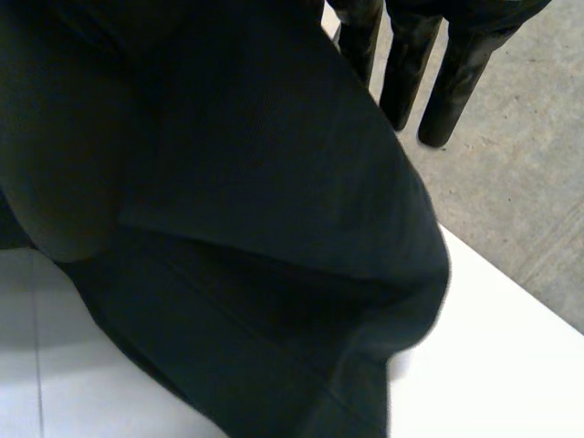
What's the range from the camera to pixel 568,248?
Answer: 45.3 cm
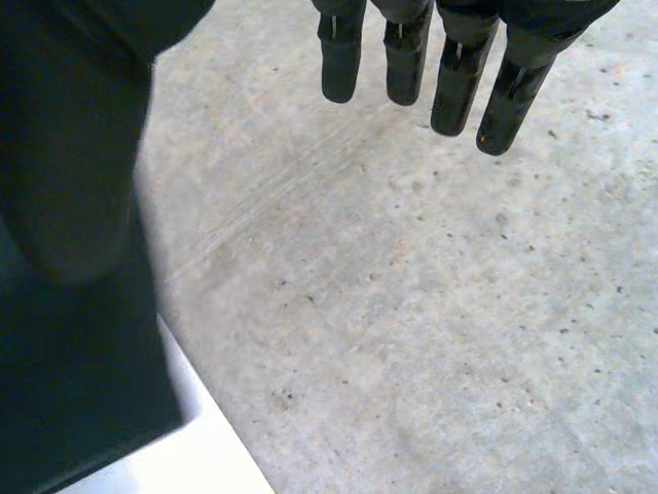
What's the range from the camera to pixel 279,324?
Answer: 49.3 cm
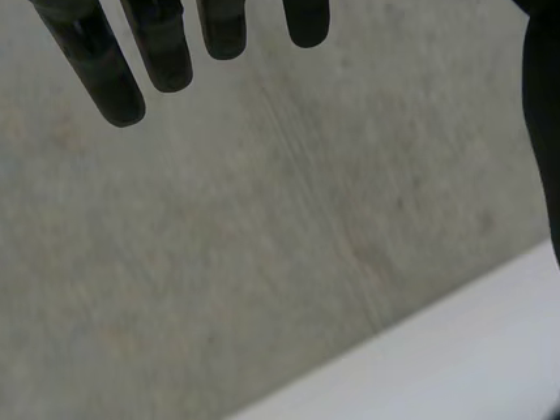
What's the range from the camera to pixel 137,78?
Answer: 65.9 cm
